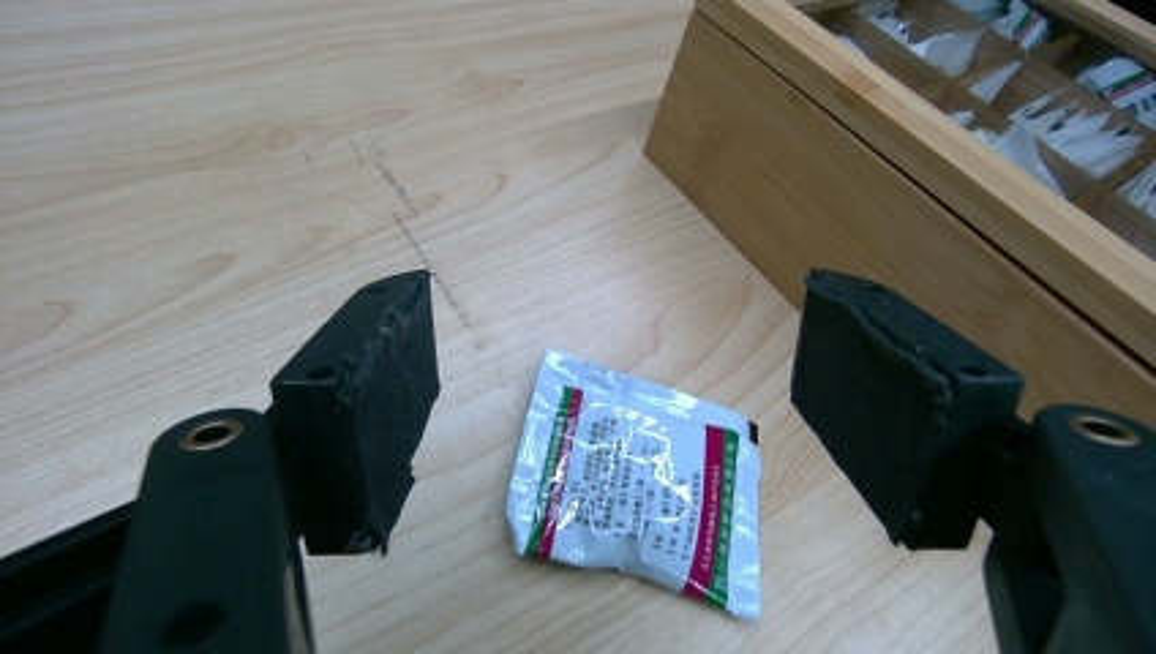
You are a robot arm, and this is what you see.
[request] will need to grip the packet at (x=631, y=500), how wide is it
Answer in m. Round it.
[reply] 0.08 meters
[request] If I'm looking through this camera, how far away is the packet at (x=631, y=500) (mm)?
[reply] 177 millimeters
